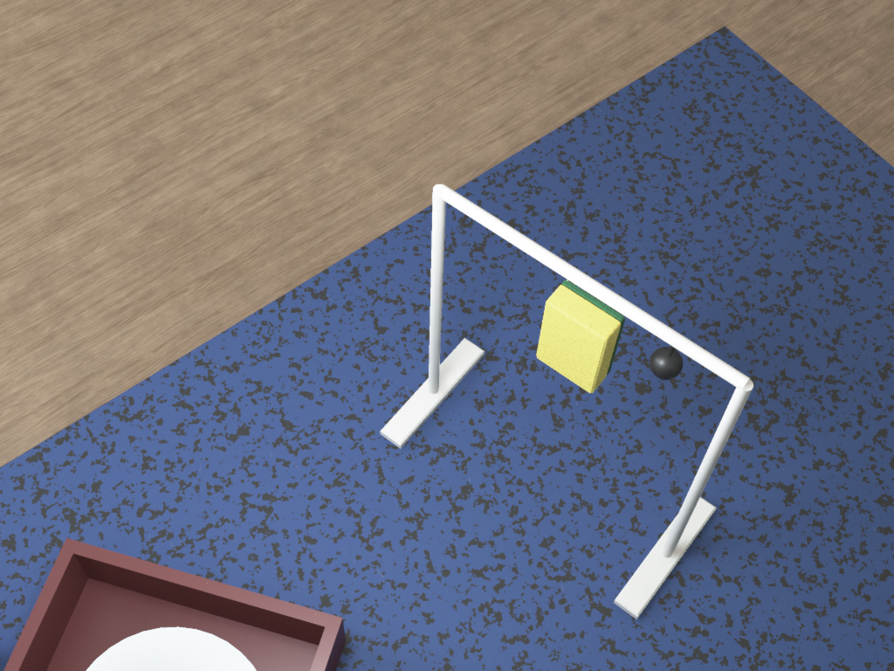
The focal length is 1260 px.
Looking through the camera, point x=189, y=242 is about 2.39 m away.
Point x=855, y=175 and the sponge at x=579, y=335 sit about 0.73 m from each other.
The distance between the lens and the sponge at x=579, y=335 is 1.11 m.
